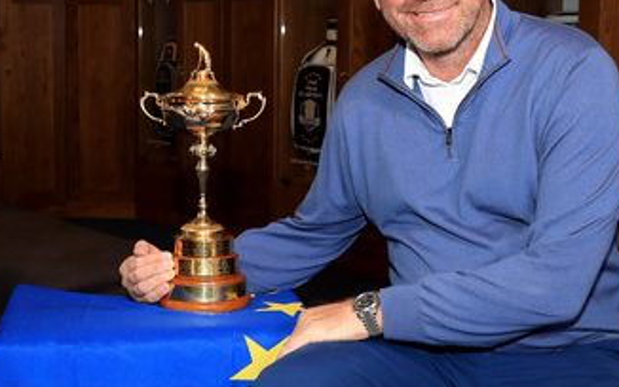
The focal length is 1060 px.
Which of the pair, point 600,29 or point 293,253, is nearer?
point 293,253

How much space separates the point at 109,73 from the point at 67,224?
9.67ft

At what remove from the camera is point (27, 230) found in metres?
3.74

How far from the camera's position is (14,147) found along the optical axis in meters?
6.43

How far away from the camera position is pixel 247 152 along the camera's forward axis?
566 centimetres

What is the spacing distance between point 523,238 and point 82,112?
526 cm

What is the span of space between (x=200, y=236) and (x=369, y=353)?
0.41 meters

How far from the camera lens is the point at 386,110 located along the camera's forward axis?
1797mm

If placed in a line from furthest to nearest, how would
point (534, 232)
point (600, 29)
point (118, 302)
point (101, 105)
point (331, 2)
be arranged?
point (101, 105) > point (331, 2) > point (600, 29) > point (118, 302) > point (534, 232)

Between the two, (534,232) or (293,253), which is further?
(293,253)

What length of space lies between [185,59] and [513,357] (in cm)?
469

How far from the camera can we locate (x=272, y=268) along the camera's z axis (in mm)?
1928

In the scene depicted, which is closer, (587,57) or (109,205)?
(587,57)

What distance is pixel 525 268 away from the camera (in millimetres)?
1515

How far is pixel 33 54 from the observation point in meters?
6.46

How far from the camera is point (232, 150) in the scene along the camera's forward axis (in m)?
5.75

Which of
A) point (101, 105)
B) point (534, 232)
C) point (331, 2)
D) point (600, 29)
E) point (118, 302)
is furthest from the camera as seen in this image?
point (101, 105)

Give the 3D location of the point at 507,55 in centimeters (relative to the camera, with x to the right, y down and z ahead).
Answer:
(32, -22, 171)

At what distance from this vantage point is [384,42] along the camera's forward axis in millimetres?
4707

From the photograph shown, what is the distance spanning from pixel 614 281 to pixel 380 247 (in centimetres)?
325

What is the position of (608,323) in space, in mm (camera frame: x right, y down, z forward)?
(465, 203, 1628)

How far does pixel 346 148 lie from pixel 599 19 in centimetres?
233

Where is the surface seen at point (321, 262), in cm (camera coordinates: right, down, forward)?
(2, 13, 196)
